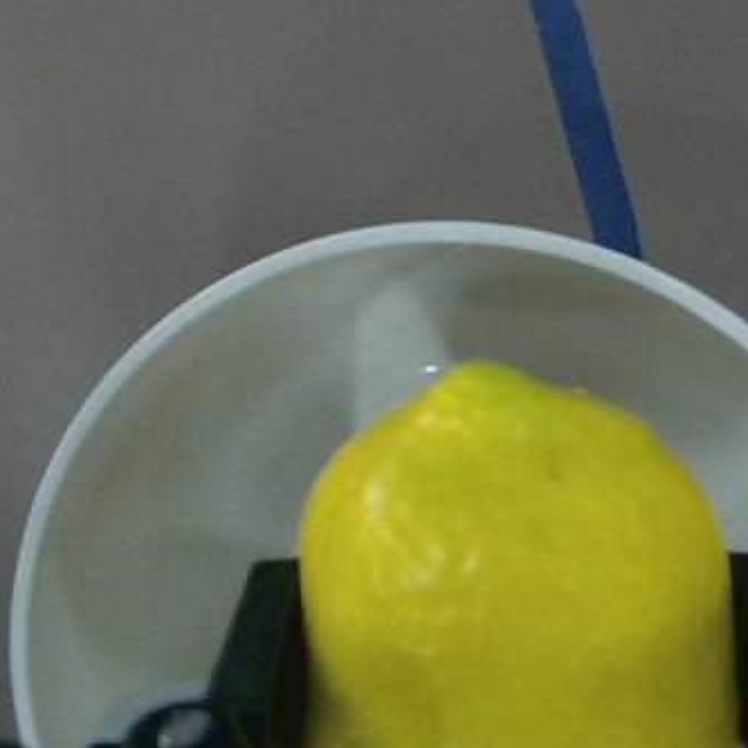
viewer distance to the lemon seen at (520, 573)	14 cm
